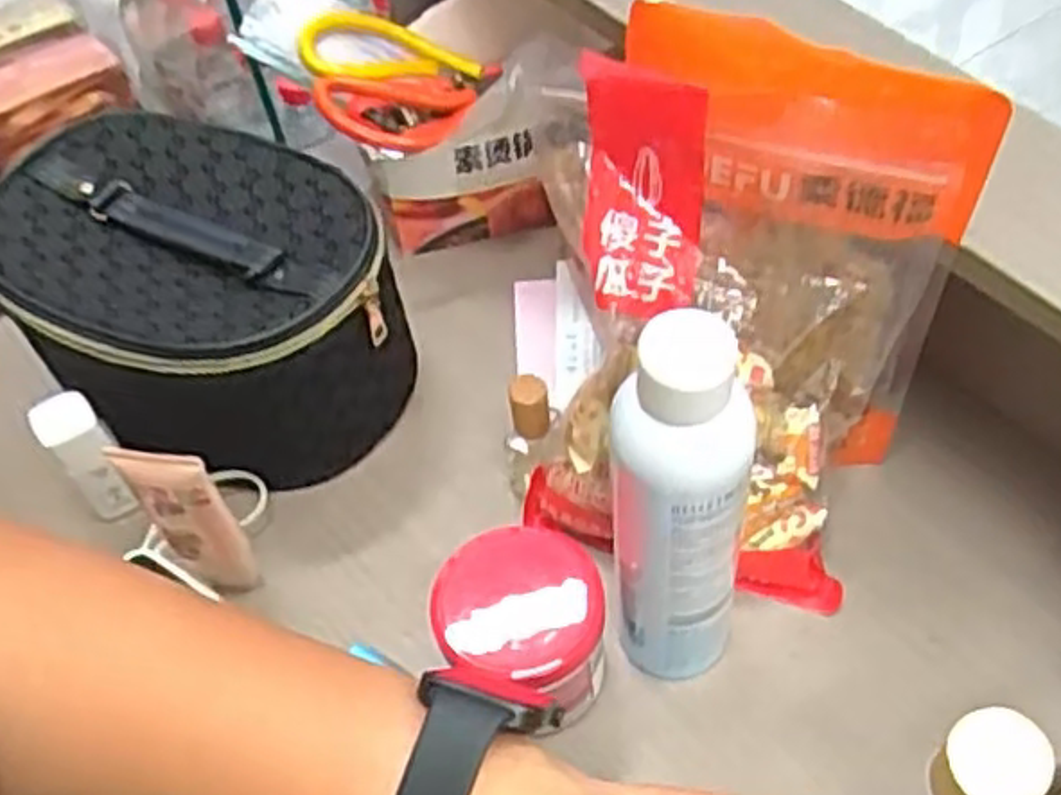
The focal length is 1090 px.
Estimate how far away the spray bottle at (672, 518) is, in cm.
46.8
